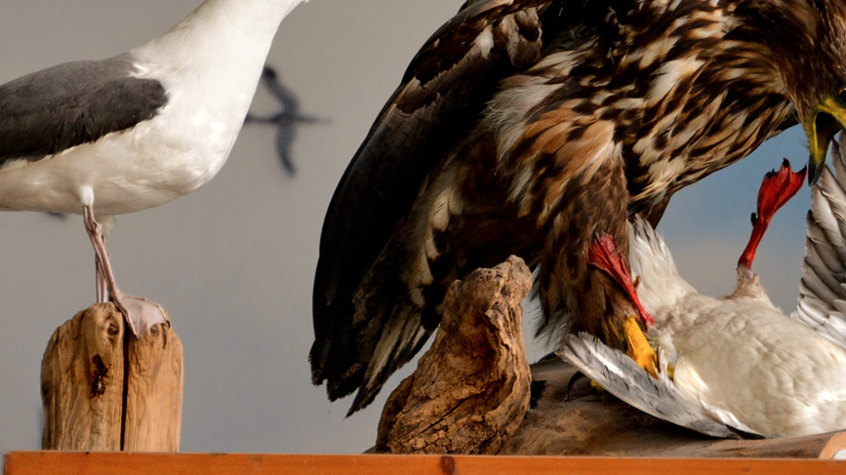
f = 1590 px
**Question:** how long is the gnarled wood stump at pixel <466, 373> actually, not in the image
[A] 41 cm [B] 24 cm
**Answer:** [B] 24 cm

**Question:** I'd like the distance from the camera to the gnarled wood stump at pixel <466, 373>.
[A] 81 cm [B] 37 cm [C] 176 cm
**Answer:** [C] 176 cm

